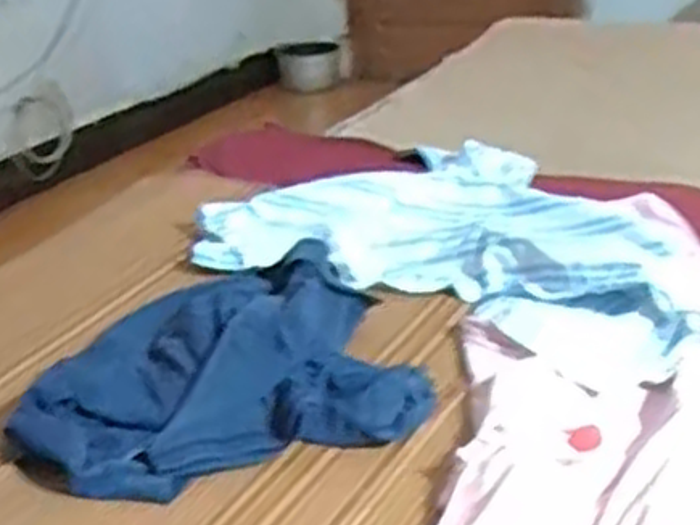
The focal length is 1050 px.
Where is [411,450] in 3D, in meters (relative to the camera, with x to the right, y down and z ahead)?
(0.049, 0.149, 0.831)

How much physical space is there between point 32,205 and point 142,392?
1835 mm

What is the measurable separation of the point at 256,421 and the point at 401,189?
453 mm

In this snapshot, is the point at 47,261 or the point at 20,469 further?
the point at 47,261

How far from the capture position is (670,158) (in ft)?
5.033

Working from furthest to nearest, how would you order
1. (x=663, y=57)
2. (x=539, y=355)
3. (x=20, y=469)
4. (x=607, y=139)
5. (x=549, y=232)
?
(x=663, y=57) → (x=607, y=139) → (x=549, y=232) → (x=539, y=355) → (x=20, y=469)

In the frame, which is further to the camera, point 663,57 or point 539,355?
point 663,57

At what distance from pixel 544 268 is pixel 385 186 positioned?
0.261 meters

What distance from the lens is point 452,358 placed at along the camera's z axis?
3.178ft

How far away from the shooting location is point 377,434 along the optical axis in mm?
826

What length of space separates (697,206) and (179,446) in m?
0.727

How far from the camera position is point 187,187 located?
1.277m

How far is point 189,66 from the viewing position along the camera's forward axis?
2878mm

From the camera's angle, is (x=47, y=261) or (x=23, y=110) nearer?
(x=47, y=261)

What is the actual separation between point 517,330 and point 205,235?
1.253 ft

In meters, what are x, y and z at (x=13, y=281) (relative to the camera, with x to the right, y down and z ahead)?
(-0.365, 0.020, 1.121)

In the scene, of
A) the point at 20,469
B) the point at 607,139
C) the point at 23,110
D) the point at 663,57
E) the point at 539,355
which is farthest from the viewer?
the point at 23,110

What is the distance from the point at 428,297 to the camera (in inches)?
42.40

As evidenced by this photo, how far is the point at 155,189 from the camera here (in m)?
1.302

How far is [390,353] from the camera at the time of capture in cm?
95.8

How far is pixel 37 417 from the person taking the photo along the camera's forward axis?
0.800 m

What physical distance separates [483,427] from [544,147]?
843mm

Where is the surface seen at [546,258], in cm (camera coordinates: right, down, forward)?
(19.2, -0.3, 104.3)
